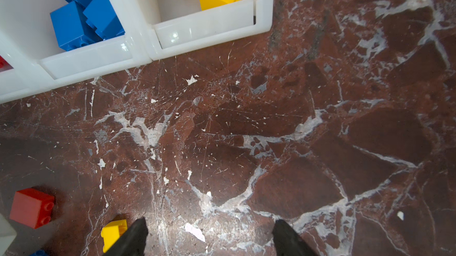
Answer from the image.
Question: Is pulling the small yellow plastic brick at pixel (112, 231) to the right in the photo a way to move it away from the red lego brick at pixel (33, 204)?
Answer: yes

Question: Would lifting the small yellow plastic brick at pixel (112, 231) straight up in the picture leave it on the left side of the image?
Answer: yes

